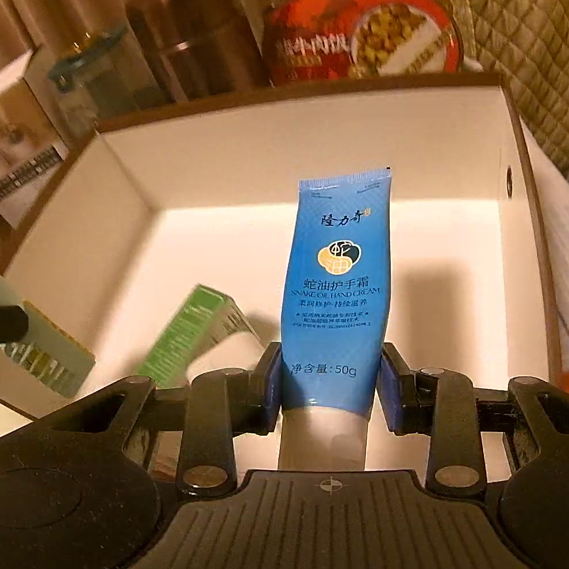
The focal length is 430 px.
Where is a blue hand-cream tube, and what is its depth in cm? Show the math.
Position in the image: (336, 289)
Edges: (281, 316), (386, 322)
Size in pixels = sqrt((386 - 281)^2 + (322 - 316)^2) = 105 px
Actual size: about 3.5 cm
Depth = focal length * actual size / size in pixels = 430 * 3.5 / 105 = 14.3 cm
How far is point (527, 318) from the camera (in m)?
0.19
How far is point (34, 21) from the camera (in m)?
0.92
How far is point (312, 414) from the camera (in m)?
0.12
